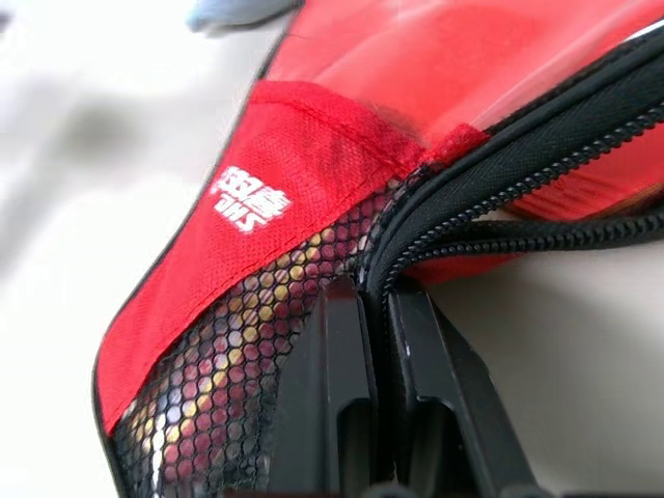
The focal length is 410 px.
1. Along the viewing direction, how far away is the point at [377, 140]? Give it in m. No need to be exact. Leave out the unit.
0.10
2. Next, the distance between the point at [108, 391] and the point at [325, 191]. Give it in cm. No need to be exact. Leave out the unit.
9
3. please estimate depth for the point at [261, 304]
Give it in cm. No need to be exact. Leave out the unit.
10
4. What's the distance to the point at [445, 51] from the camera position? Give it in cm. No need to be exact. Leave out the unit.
11
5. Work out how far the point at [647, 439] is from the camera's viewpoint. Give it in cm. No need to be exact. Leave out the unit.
8
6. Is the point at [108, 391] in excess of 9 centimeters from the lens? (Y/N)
Y
